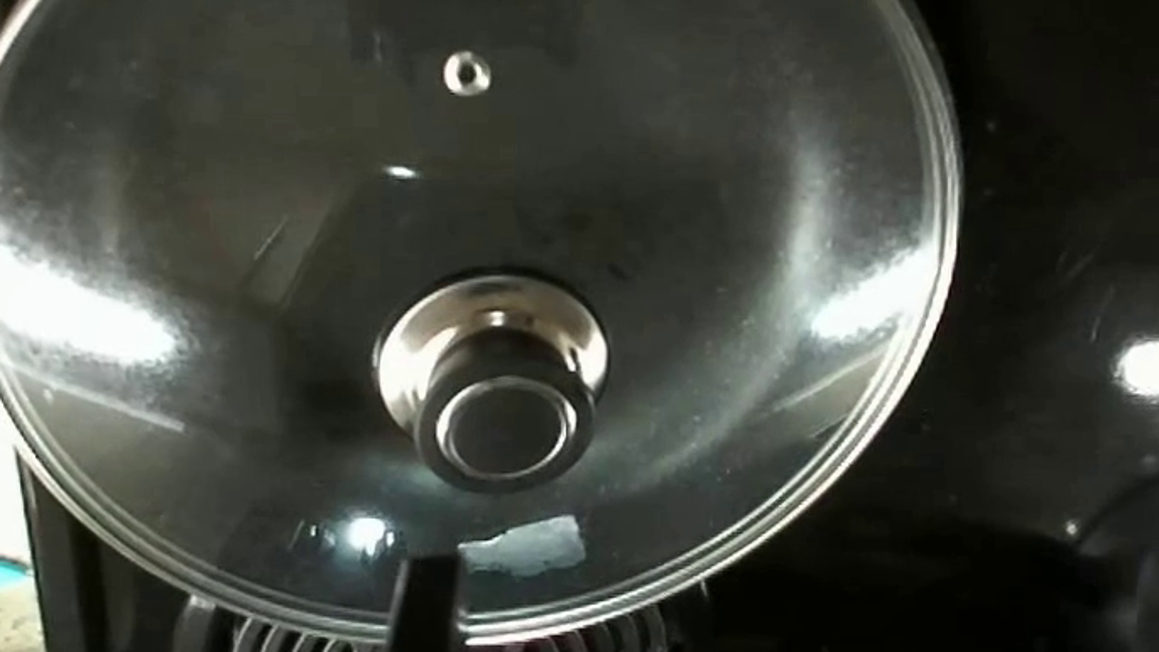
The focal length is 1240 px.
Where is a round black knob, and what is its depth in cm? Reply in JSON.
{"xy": [506, 416], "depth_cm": 30.4}
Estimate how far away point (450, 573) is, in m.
0.148
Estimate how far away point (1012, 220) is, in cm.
44.4
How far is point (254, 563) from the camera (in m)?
0.403
